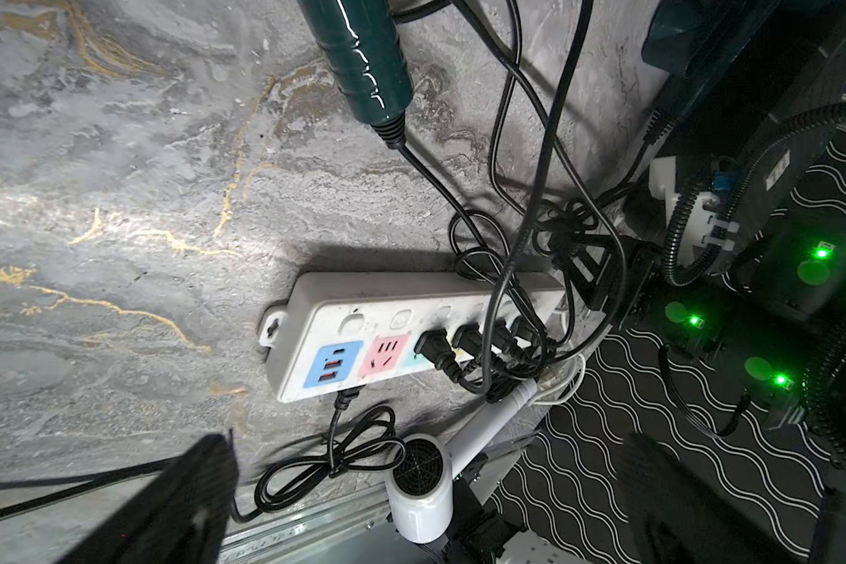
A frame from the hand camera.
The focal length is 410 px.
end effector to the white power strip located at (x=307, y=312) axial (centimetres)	13
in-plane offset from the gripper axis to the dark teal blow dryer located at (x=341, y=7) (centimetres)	3 left and 9 up
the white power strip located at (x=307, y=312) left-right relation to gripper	left
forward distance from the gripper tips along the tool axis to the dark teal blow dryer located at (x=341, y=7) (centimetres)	10
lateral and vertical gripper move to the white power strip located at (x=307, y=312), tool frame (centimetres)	7 left and 6 down
